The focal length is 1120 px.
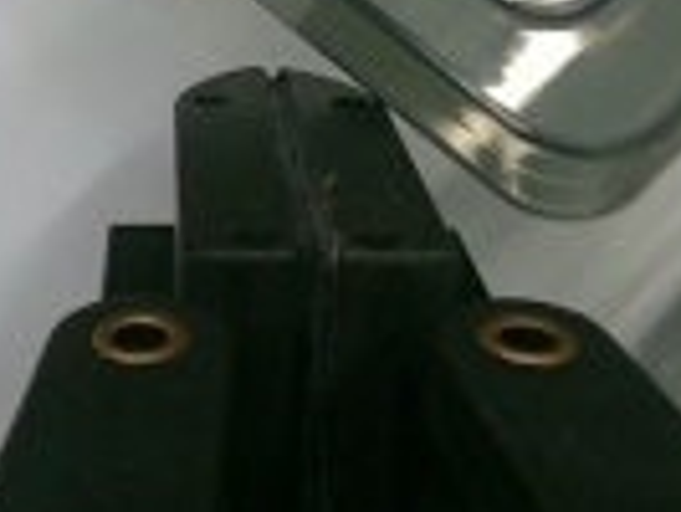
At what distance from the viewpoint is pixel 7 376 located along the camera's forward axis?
10.6 centimetres

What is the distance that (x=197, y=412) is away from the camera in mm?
68

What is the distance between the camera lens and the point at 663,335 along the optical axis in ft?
0.354

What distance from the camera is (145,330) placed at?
0.077 metres

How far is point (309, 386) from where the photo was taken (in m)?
0.083

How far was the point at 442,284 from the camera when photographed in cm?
8.1

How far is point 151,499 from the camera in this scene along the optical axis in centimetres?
6.0

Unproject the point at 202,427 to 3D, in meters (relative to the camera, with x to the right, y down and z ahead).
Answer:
(-0.009, 0.010, 0.067)

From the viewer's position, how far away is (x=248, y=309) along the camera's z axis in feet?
0.269

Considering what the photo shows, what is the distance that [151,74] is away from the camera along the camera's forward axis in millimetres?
118
